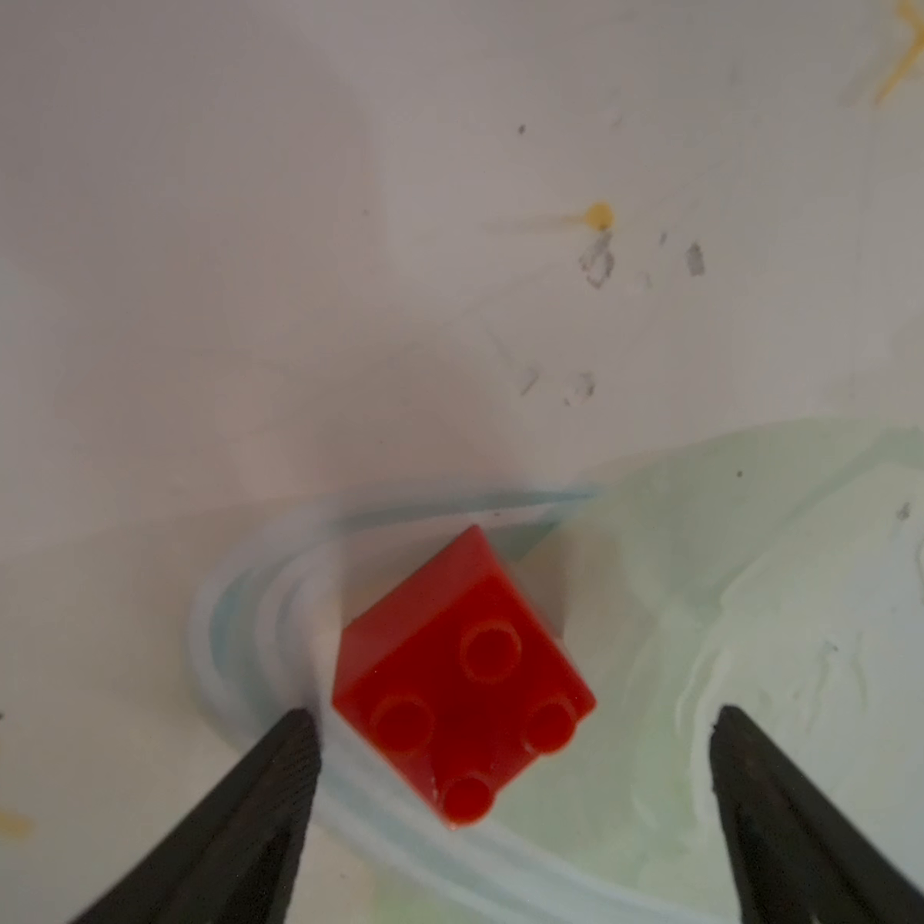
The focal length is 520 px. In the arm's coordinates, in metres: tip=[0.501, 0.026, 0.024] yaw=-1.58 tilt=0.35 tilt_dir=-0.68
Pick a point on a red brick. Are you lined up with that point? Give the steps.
Red brick: at (460, 681)
Where the gripper would land: (520, 740)
Gap right in the image ≈ -0.011 m
Gap up in the image ≈ 0.016 m
Image right, in the arm's axes = (cos(yaw), sin(yaw)) = (cos(-1.58), sin(-1.58)) = (-0.009, -1.000)
Image up, in the arm's axes = (-sin(yaw), cos(yaw)) = (1.000, -0.009)
Move = gap right × image right + gap up × image up = -0.011 × (-0.009, -1.000) + 0.016 × (1.000, -0.009) = (0.016, 0.011) m
Target = tip + move = (0.501, 0.026) + (0.016, 0.011) = (0.517, 0.037) m
Length of the move = √(0.016² + 0.011²) = 0.019 m
Lined up (within 0.02 m)? 0.019 < 0.02, so yes
